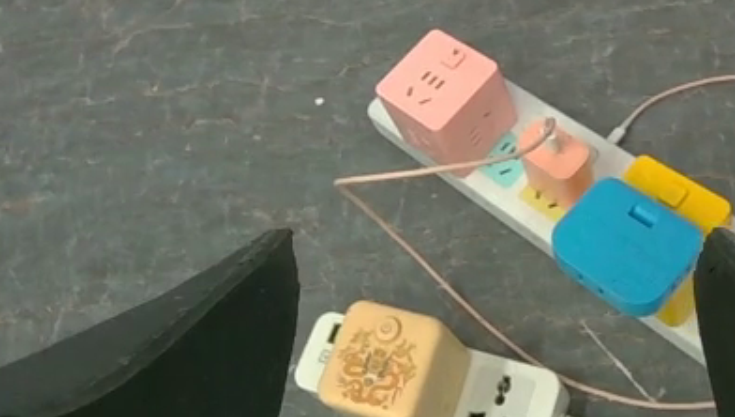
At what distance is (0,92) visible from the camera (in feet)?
2.57

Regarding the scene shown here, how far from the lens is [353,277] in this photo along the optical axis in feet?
1.83

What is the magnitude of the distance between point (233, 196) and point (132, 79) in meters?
0.18

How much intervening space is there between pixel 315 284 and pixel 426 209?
9.0cm

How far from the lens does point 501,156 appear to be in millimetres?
492

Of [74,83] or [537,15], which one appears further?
[74,83]

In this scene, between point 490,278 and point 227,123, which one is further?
point 227,123

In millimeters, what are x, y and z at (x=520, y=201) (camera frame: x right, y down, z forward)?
(98, -4, 506)

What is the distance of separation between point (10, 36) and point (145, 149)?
0.774 feet

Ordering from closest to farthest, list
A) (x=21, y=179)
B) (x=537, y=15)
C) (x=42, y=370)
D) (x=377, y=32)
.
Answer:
(x=42, y=370) < (x=537, y=15) < (x=377, y=32) < (x=21, y=179)

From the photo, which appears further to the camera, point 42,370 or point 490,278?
point 490,278

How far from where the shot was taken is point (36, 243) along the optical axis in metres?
0.68

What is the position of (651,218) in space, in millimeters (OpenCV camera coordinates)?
(141, 5, 386)

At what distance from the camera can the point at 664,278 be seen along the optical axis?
0.37 meters

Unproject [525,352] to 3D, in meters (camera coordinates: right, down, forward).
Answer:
(0.097, 0.087, 0.489)

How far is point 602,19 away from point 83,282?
0.43m

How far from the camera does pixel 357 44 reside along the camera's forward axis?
659 mm

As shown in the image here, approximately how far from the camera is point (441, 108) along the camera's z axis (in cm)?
48.5

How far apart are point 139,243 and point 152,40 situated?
205 mm

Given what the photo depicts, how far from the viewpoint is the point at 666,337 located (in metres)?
0.46

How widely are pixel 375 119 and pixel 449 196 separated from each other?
0.254ft

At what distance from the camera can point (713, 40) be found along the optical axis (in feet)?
1.78

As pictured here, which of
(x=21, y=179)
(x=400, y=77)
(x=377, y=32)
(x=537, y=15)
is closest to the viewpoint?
(x=400, y=77)
